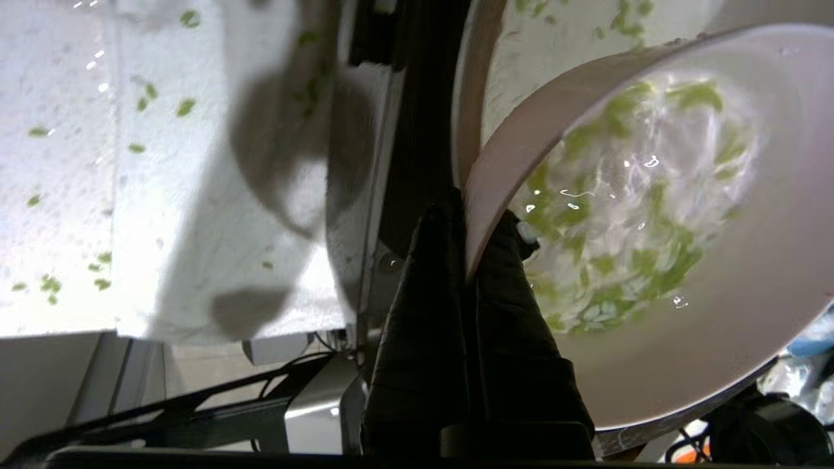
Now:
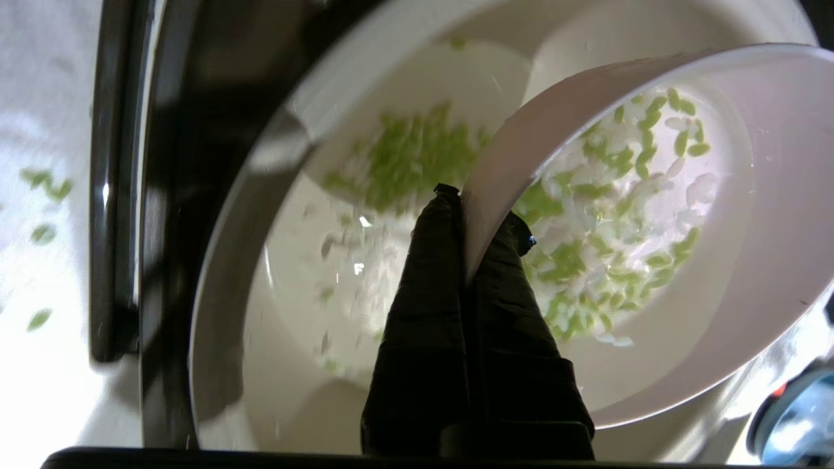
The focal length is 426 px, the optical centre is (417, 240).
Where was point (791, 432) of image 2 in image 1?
[827, 323]
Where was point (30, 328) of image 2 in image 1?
[175, 119]
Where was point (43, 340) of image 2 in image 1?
[185, 132]
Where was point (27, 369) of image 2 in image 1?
[173, 157]
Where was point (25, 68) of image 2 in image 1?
out of view
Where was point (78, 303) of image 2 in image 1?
[212, 100]
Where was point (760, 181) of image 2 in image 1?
out of view
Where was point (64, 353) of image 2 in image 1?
[200, 147]
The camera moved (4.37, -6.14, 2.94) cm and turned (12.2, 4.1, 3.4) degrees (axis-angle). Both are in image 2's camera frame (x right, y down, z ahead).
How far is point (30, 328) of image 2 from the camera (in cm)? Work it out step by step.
In image 1: (175, 119)
Lens distortion: small
Without the rotation = (175, 119) rotated by (-12.2, -4.1, -3.4) degrees = (138, 225)
Parallax in x = 138 - 30 = 108 px
Pixels from centre = 138 - 417 = -279 px
Depth = (focal length * move right - pixels from centre * move ahead) / parallax = (426 * 4.37 - (-279) * 2.94) / 108 = (1861.62 - (-820.26)) / 108 = 2681.88 / 108 = 24.8 cm
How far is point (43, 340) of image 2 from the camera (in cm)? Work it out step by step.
In image 1: (185, 132)
Lens distortion: small
Without the rotation = (185, 132) rotated by (-12.2, -4.1, -3.4) degrees = (147, 237)
Parallax in x = 147 - 43 = 104 px
Pixels from centre = 147 - 417 = -270 px
Depth = (focal length * move right - pixels from centre * move ahead) / parallax = (426 * 4.37 - (-270) * 2.94) / 104 = (1861.62 - (-793.8)) / 104 = 2655.42 / 104 = 25.5 cm
